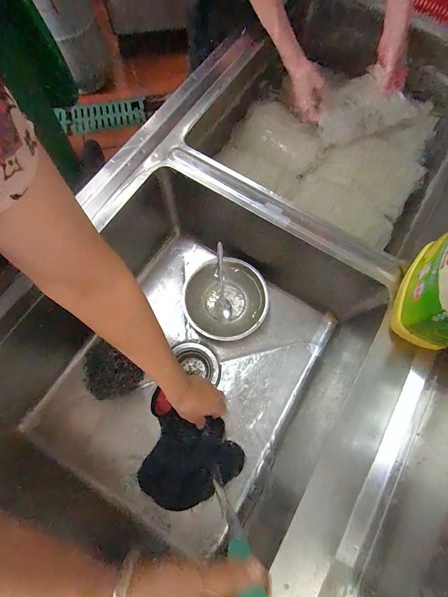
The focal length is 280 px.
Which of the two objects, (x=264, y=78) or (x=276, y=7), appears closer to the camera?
(x=276, y=7)

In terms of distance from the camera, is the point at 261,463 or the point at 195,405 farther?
the point at 261,463

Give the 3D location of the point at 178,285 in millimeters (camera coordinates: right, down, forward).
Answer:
(-98, -28, 604)

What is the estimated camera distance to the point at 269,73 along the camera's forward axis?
0.610 m

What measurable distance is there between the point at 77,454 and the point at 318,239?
544 millimetres

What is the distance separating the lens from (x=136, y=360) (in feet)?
1.242

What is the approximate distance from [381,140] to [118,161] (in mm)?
535

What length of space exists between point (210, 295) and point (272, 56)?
0.499 metres

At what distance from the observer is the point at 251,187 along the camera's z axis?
1.472 feet

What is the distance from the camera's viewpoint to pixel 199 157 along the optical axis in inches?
18.09

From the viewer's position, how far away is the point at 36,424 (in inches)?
19.32

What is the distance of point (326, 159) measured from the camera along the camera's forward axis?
0.556 metres

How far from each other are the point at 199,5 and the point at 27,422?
90.3cm

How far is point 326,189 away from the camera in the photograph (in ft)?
1.916

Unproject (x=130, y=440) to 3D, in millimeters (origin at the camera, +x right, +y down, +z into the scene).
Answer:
(-171, 261, 516)

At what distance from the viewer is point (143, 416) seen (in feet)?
1.748

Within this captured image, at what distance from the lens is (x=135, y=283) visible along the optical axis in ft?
1.072

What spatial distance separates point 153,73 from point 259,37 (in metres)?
1.240

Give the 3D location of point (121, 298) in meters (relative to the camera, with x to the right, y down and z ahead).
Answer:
(-0.113, 0.000, 0.311)

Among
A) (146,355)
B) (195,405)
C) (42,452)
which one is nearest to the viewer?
(146,355)

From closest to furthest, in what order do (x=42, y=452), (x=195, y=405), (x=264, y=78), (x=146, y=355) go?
(x=146, y=355), (x=195, y=405), (x=42, y=452), (x=264, y=78)

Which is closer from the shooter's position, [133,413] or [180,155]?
[180,155]

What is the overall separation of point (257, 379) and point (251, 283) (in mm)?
192
